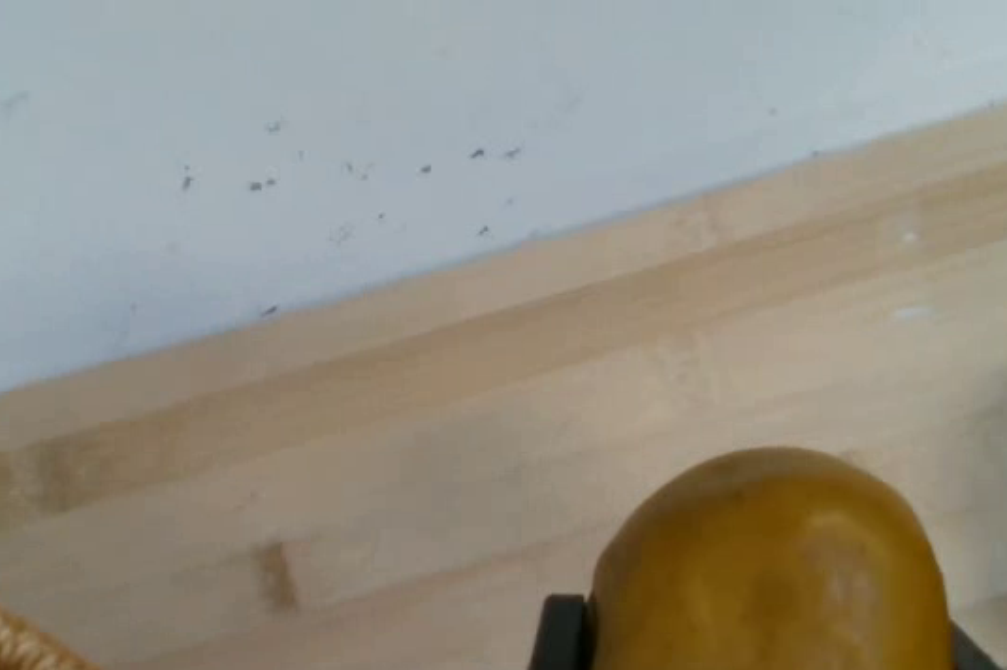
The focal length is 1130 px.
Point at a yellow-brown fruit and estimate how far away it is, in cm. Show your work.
Position in the image: (785, 642)
Opposite edges: (592, 640), (950, 635)
Size in the image = √((950 - 592)² + (640 - 635)²) = 358 px
Physical size ≈ 4.7 cm
Depth = focal length × physical size / size in the image = 1130 × 4.7 / 358 = 14.8 cm
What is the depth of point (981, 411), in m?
0.311
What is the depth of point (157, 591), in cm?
30.6
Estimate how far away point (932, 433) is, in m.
0.309
